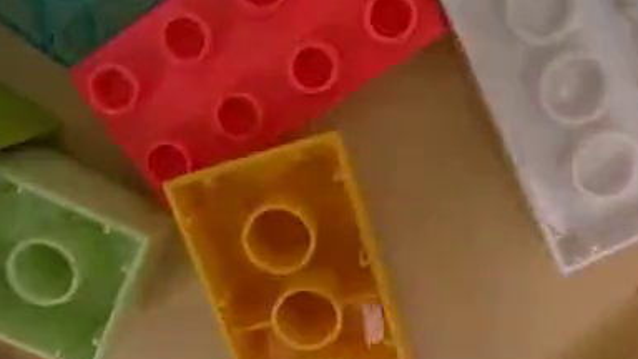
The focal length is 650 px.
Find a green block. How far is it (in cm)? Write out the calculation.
Pixel: (53, 250)
Edges: (10, 343), (87, 171)
Size in the image = √((87 - 10)² + (343 - 171)²) = 188 px
Physical size ≈ 3.6 cm
Depth = focal length × physical size / size in the image = 650 × 3.6 / 188 = 12.4 cm
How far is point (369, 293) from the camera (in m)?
0.124
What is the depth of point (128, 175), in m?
0.136
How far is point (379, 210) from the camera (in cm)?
13.8
